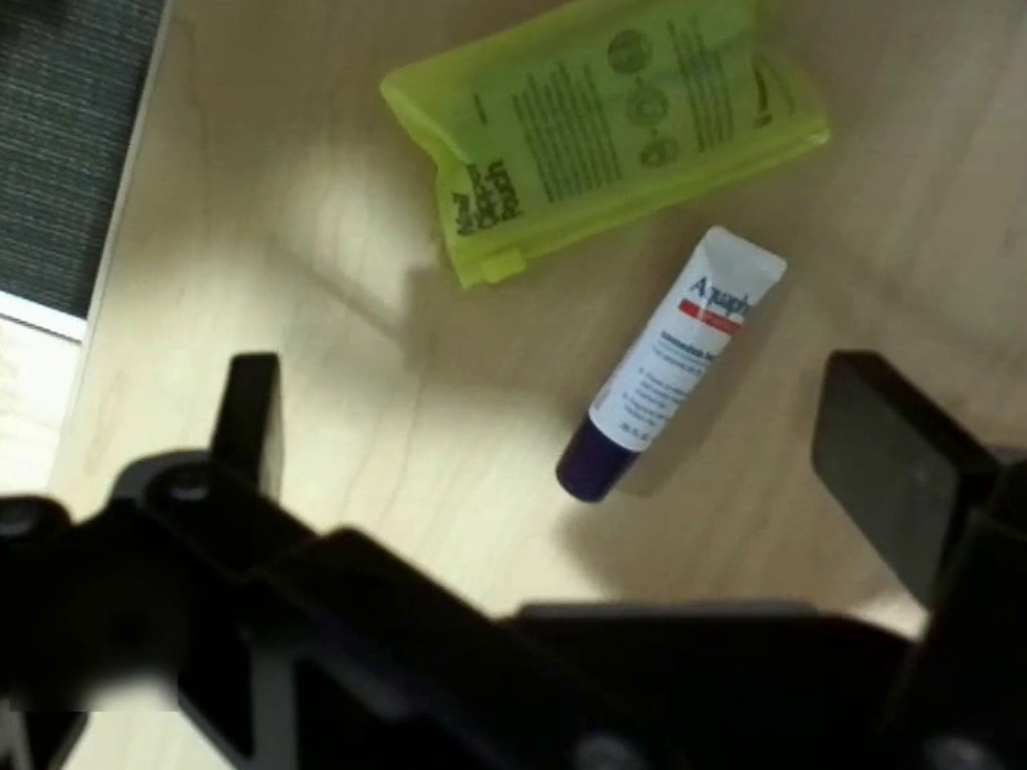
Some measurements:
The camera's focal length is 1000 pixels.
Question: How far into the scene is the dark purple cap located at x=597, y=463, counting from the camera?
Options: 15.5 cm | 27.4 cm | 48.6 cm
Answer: 27.4 cm

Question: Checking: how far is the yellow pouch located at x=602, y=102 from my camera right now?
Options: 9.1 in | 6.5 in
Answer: 9.1 in

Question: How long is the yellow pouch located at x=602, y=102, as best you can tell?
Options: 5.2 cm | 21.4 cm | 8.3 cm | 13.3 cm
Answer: 8.3 cm

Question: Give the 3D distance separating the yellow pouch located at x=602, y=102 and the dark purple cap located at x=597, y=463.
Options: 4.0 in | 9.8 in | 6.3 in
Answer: 4.0 in

